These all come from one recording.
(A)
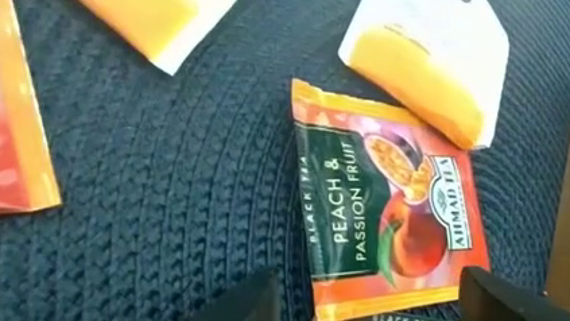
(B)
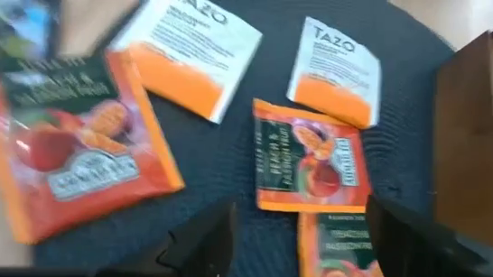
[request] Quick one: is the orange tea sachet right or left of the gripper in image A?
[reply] right
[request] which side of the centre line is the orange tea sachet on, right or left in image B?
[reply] left
